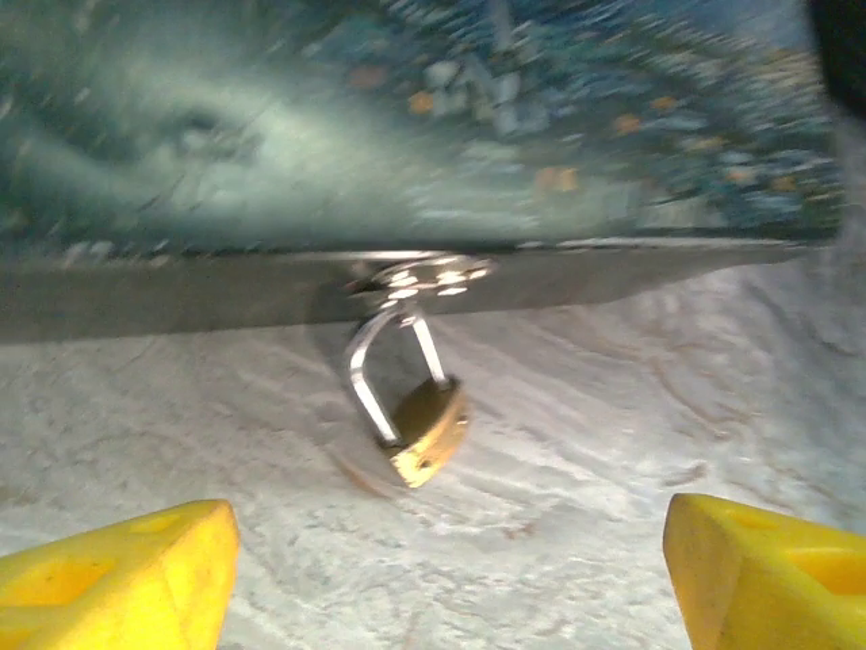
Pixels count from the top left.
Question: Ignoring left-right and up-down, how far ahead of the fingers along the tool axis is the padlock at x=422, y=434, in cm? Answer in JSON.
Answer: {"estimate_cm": 5.1}

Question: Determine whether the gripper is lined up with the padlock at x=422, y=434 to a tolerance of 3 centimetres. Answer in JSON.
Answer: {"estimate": true}

